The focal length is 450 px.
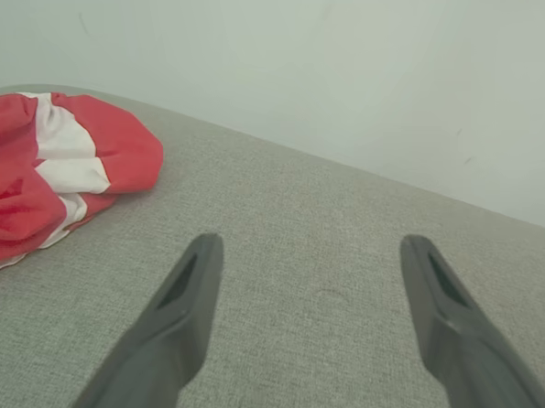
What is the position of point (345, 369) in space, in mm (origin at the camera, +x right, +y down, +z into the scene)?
(39, 88, 237)

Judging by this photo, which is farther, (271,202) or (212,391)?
(271,202)

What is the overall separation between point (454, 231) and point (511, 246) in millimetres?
59

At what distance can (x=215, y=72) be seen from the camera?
0.634 m

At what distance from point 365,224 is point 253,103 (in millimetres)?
346

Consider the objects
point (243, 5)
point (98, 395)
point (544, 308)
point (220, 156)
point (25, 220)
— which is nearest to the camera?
point (98, 395)

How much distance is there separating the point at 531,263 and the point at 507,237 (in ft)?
0.133

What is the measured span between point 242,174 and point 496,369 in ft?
1.089

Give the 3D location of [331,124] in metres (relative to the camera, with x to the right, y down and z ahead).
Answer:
(0.085, -0.116, 0.649)

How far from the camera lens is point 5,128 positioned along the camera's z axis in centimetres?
31.2

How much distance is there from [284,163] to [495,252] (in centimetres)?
20.4

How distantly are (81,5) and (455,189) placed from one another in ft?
1.957

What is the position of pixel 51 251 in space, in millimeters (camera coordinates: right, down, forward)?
(-127, 27, 264)

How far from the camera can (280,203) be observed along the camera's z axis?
357 mm

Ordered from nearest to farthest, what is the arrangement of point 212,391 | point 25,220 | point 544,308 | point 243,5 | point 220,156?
point 212,391, point 25,220, point 544,308, point 220,156, point 243,5

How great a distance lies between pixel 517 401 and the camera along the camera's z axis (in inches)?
2.49

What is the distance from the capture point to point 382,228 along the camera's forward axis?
0.361 meters

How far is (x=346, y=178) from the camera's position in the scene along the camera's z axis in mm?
432

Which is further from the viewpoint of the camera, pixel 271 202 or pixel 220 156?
pixel 220 156

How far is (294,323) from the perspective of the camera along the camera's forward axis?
0.835 feet

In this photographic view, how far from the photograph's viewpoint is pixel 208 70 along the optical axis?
0.634 meters

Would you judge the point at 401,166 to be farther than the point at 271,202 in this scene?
Yes

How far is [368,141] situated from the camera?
2.149 feet
